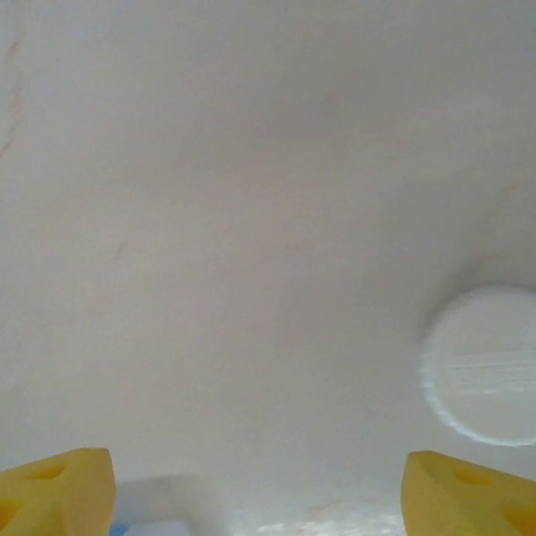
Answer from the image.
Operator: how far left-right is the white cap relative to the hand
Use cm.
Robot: That's 6.8 centimetres right.
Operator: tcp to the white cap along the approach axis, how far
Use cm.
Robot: 4.2 centimetres.
